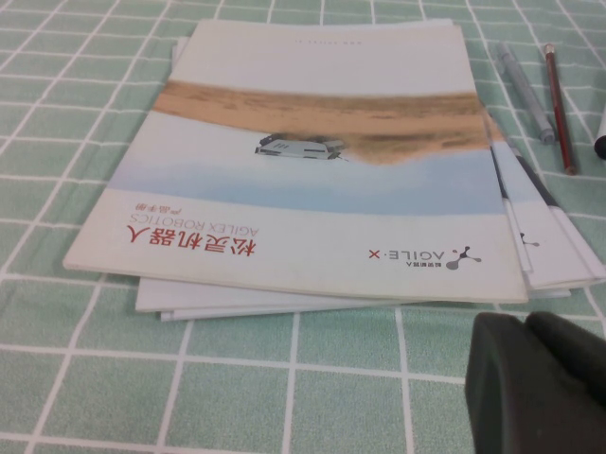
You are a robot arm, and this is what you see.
How far is pixel (462, 304) from pixel (353, 406)? Report lengths in inches. Leave out the unit.
Answer: 3.1
Pixel (179, 227) or pixel (450, 312): which one is farther away from the camera?
Answer: pixel (179, 227)
How far are pixel (462, 423) and pixel (457, 146) from each other? Report lengths in inches. Leave out the unit.
Answer: 7.5
Check the photo: how much farther is pixel (462, 304) than pixel (353, 406)? Report lengths in inches. Leave out the unit.
Answer: 1.5
Distance of pixel (109, 390) relative to pixel (450, 312)? Report lengths in inches. Leave out the unit.
Answer: 6.3
How far into the scene is pixel (457, 146), counting from the camera? Report lengths in inches. Leave out the unit.
Answer: 14.6
Estimate depth: pixel (109, 390). Report lengths in inches. Leave out the unit.
Answer: 10.1
